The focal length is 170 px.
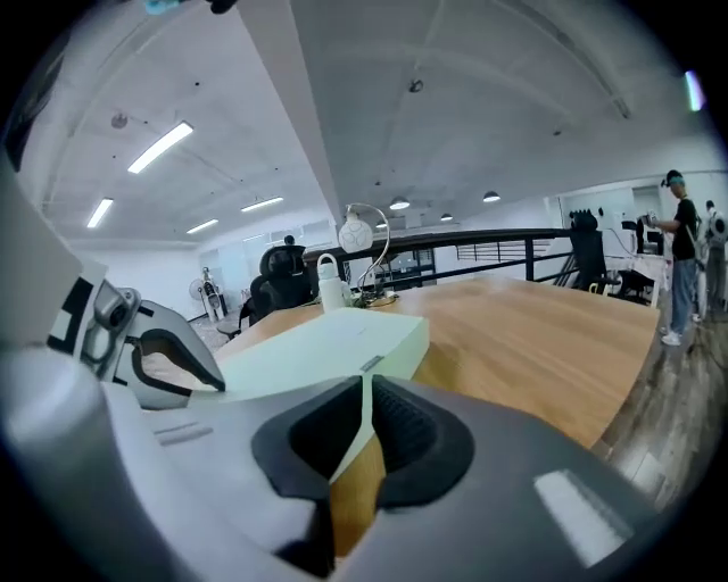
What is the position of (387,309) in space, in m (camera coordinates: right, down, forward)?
(0.083, 0.067, 0.585)

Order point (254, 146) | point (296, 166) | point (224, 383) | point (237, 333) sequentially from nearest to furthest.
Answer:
point (224, 383) → point (237, 333) → point (254, 146) → point (296, 166)

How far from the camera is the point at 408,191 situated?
214.85 inches

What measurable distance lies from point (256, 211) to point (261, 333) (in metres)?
5.585

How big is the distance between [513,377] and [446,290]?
548 millimetres

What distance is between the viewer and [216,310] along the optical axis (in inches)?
171.84

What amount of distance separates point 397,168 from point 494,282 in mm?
4730

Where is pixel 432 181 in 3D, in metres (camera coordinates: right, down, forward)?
(2.276, -3.576, 4.864)

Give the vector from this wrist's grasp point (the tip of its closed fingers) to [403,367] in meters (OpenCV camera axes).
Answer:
(0.063, 0.055, 0.118)

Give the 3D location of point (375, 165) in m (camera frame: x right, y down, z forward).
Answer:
(0.326, -3.206, 3.840)

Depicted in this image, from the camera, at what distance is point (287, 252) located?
3.061 ft

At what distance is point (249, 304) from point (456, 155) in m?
5.417

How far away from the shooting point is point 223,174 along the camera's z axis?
290.4cm

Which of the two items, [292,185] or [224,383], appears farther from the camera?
[292,185]

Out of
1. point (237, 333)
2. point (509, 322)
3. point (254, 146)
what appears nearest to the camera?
point (509, 322)

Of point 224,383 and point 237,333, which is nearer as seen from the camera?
point 224,383

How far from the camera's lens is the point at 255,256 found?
4834 millimetres

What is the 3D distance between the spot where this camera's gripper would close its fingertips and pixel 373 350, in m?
0.111

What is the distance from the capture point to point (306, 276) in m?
1.107

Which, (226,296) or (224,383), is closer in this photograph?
(224,383)

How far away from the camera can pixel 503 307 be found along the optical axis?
0.409 metres

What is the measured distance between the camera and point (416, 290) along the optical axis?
30.52 inches

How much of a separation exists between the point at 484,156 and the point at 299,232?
18.872ft

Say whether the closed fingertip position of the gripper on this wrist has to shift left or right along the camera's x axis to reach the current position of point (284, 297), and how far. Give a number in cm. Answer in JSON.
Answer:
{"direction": "left", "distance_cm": 47.3}

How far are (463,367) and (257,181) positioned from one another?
5454 mm

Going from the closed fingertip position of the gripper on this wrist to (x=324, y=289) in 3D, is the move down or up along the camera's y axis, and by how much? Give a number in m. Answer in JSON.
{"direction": "up", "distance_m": 0.057}

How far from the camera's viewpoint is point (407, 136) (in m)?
2.862
